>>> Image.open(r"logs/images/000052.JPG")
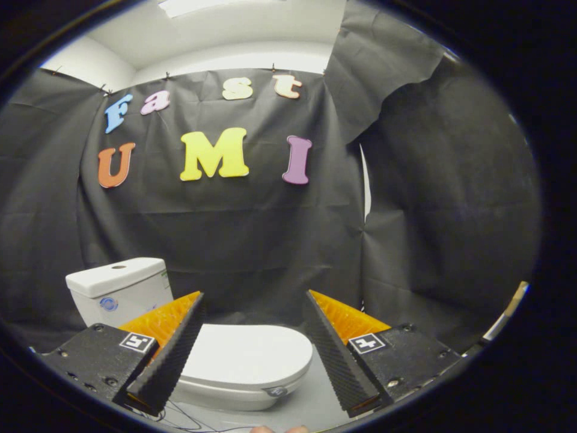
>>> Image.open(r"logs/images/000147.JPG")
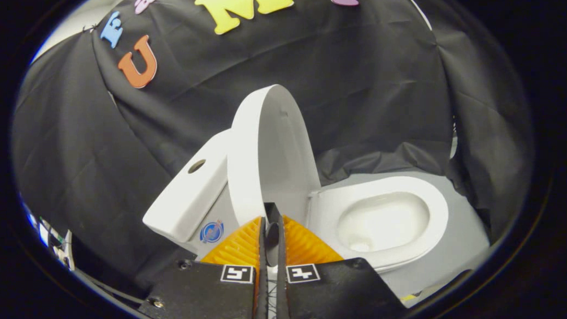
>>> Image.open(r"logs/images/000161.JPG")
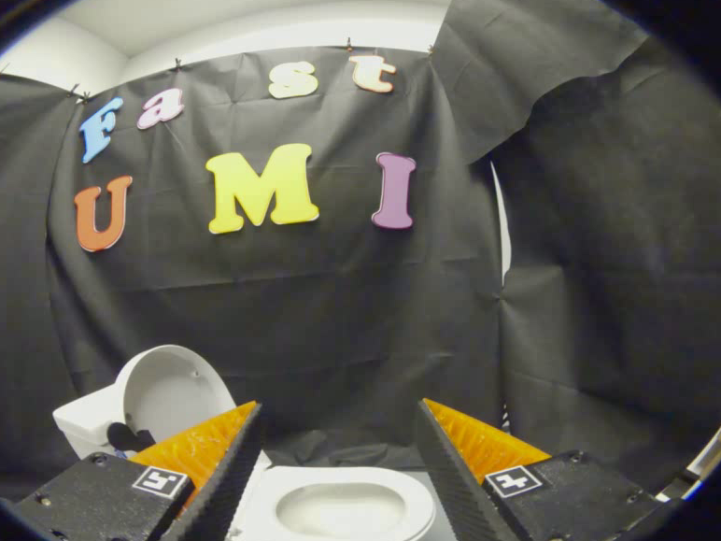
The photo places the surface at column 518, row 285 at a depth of 91 cm.
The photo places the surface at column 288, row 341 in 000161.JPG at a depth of 104 cm.
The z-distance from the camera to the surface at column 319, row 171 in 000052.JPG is 108 cm.
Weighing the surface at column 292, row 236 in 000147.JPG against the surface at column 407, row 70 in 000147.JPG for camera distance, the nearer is the surface at column 292, row 236 in 000147.JPG.
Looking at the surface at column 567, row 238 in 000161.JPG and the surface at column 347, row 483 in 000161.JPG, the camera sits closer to the surface at column 347, row 483 in 000161.JPG.
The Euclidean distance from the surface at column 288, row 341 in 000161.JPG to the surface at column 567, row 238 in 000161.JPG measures 99 cm.
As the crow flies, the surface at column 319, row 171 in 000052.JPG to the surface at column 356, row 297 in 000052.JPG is 87 cm.
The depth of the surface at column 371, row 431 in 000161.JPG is 110 cm.
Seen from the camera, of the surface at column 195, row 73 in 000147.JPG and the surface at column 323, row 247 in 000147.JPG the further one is the surface at column 195, row 73 in 000147.JPG.
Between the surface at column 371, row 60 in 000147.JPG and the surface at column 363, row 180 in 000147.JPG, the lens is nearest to the surface at column 371, row 60 in 000147.JPG.
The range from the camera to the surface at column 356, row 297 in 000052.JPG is 101 cm.
